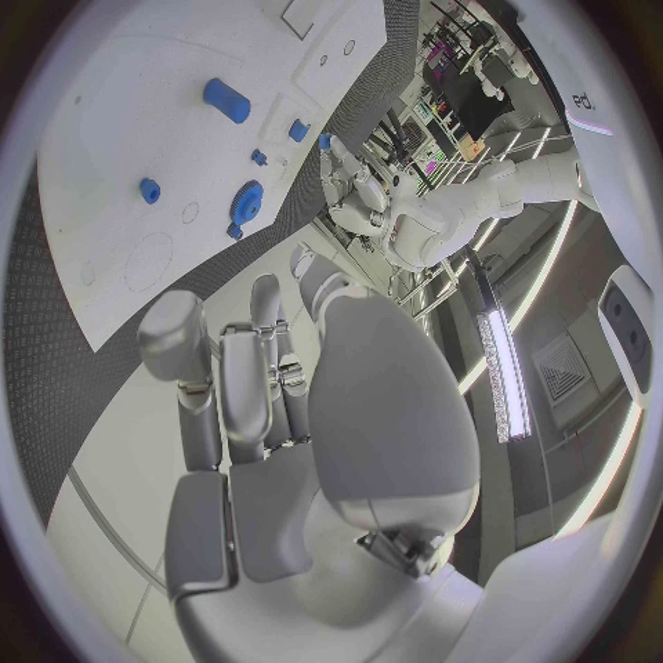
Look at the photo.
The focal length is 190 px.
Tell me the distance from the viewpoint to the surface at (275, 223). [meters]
Approximately 0.436 m.
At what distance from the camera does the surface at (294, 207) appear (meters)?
Approximately 0.475 m.
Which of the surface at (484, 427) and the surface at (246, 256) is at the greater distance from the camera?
The surface at (484, 427).
